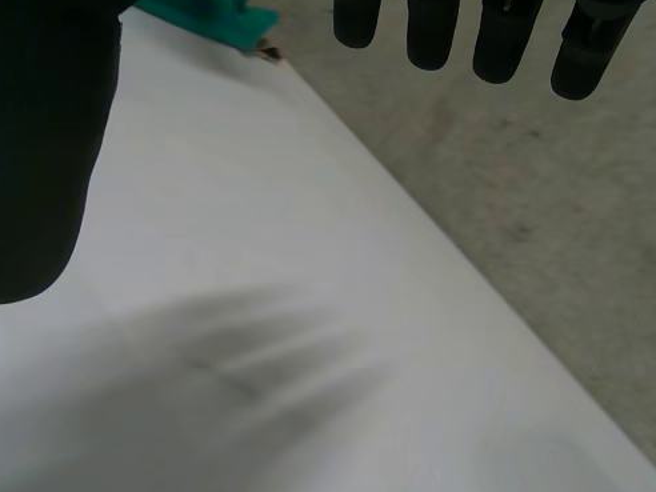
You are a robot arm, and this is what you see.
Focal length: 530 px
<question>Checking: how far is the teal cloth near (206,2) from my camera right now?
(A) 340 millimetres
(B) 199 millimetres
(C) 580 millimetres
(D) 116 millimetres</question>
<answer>C</answer>
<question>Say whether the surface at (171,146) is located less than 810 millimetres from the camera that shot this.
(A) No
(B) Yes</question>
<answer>B</answer>
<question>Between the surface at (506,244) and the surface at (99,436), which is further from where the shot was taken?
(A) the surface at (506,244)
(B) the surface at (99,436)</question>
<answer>A</answer>
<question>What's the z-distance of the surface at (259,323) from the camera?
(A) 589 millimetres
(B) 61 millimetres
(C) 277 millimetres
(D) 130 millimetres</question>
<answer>C</answer>
